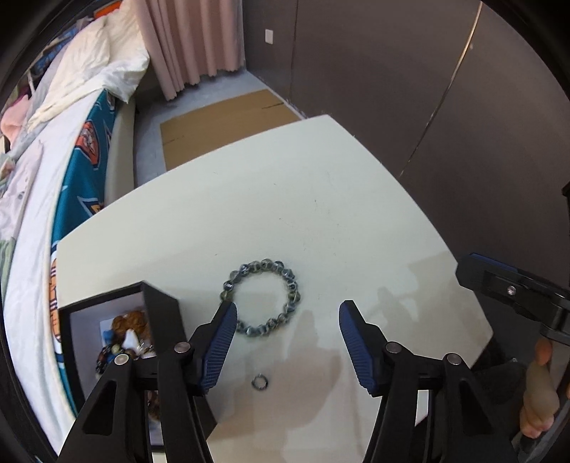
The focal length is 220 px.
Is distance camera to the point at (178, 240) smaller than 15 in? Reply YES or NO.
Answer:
YES.
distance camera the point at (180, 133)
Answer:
That's 36.1 in.
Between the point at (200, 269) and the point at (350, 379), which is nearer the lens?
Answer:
The point at (350, 379) is the nearer one.
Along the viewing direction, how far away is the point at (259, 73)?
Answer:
Close to 43.7 in.
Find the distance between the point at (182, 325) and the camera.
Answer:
The point at (182, 325) sits about 6.3 in away.
